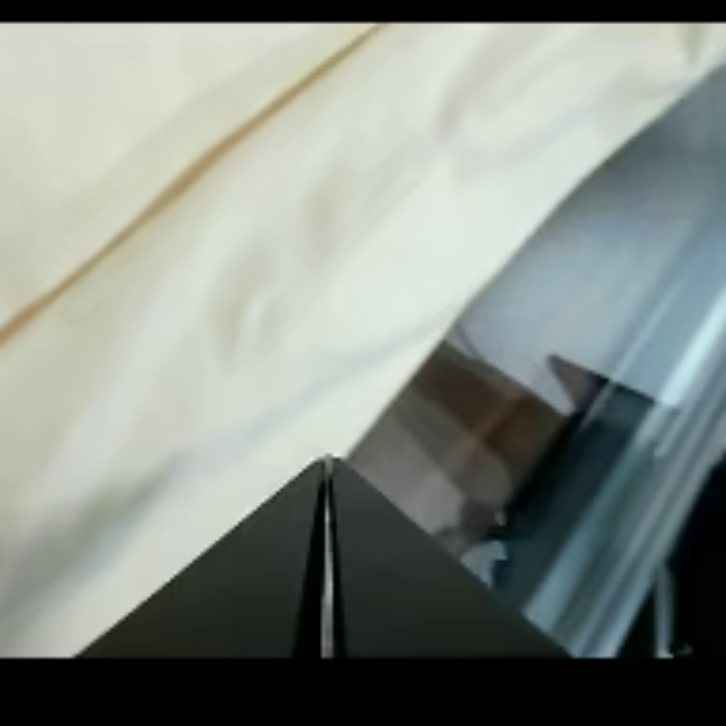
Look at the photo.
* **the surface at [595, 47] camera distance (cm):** 34.9
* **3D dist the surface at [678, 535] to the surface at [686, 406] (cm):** 8.7
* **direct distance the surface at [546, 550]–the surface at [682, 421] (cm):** 19.8
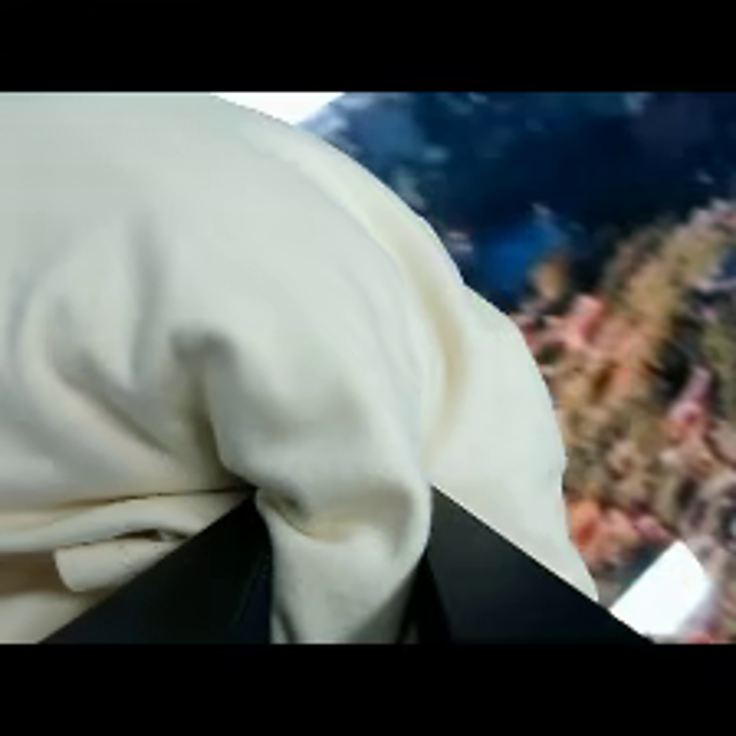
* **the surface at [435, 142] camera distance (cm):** 31.0
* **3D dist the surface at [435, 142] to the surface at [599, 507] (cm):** 17.1
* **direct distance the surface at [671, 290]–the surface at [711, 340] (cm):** 3.2
